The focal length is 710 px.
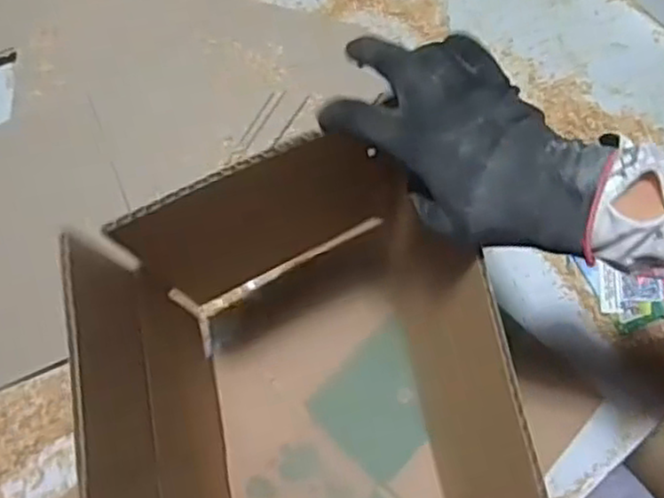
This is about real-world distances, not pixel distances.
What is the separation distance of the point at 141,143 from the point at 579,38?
46.4 cm

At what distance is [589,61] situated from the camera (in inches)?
28.23

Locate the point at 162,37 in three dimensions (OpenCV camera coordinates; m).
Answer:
(-0.166, -0.215, 0.734)

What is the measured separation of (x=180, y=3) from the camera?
74.9cm

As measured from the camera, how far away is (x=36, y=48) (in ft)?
2.483

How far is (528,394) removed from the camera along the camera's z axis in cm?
62.9

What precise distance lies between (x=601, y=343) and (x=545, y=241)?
343 millimetres

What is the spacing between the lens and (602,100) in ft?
2.300

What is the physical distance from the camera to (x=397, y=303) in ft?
2.081

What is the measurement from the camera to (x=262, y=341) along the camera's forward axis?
64.6cm

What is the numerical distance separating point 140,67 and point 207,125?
0.097 m

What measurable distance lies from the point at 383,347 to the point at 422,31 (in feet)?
1.148

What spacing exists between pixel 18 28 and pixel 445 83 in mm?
585

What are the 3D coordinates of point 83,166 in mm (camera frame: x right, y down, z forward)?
(-228, -81, 709)

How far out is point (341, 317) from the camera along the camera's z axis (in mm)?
642

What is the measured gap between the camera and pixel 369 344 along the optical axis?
2.073 feet

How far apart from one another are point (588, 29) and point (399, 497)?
51.3cm

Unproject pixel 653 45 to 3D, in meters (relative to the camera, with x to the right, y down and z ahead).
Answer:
(0.352, -0.221, 0.722)
